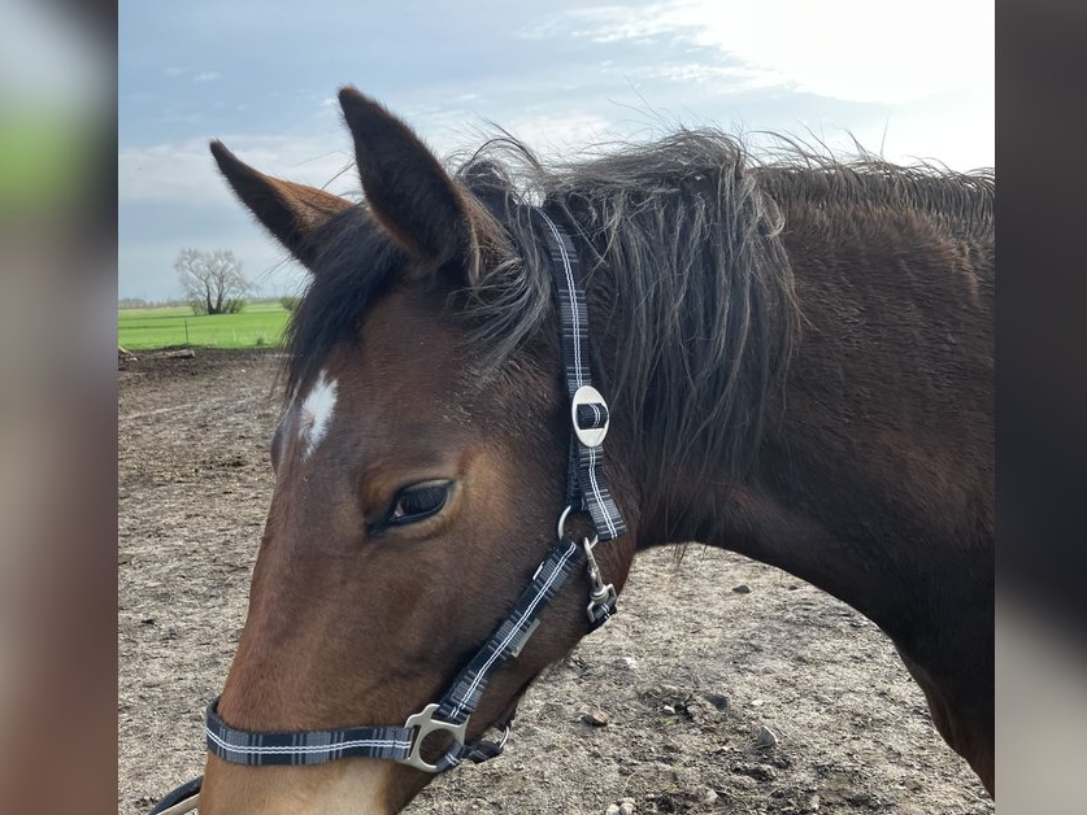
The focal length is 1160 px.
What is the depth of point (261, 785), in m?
0.83
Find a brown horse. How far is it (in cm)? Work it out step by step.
Pixel: (711, 444)
Edges: (212, 718), (991, 232)
Span in pixels = sqrt((991 - 212)**2 + (718 - 232)**2) = 918 px
True span ~ 72.0 cm
Distance from the camera = focal length * true span / span in pixels = 1160 * 72.0 / 918 = 91.0 cm
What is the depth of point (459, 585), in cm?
85.9
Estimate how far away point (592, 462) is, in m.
0.89
